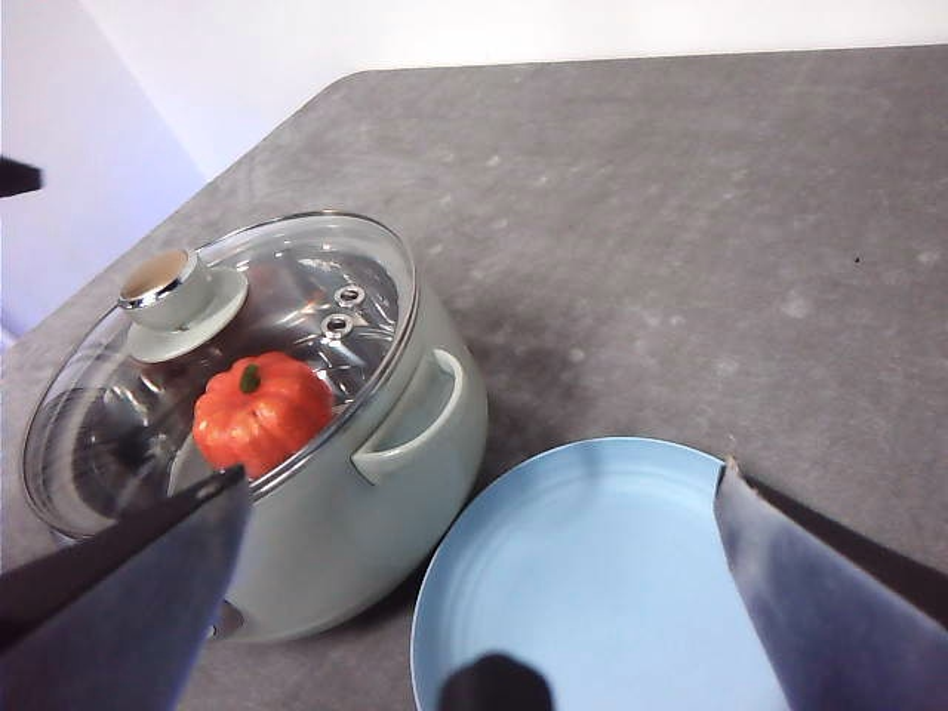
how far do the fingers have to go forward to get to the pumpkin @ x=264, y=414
~0.233 m.
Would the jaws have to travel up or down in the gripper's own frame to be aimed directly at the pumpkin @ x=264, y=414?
Down.
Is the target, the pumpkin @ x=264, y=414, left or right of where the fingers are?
Left.
